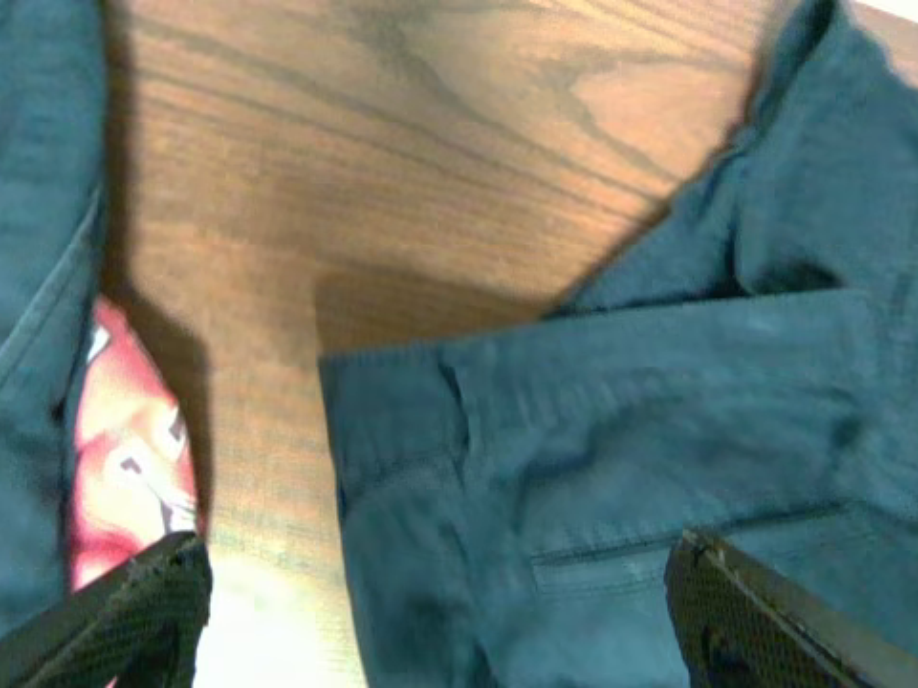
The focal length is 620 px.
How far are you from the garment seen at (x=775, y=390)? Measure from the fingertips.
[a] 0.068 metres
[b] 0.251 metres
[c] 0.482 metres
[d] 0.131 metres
[b]
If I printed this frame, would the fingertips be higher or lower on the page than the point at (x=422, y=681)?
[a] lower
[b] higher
[b]
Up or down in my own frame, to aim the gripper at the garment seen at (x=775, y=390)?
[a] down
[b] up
[a]
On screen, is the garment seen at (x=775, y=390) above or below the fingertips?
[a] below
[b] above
[b]
